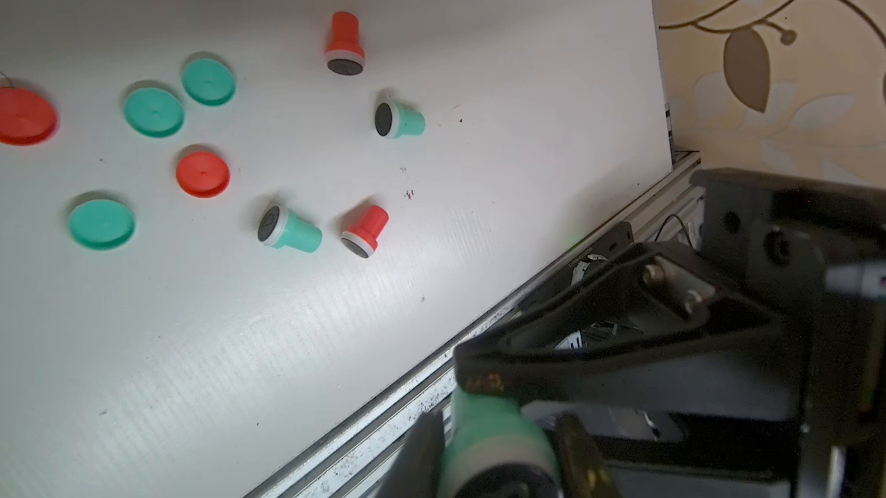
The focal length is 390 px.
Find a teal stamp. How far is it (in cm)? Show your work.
Position in the image: (490, 444)
Endpoints: (440, 471), (561, 488)
Size in the image = sqrt((561 - 440)^2 + (488 - 471)^2) = 122 px
Actual size: about 2.3 cm
Distance from the camera = focal length * actual size / size in the image = 390 * 2.3 / 122 = 7.4 cm
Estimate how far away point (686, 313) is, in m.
0.12
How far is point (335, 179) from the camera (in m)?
0.29
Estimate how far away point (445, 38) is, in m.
0.33
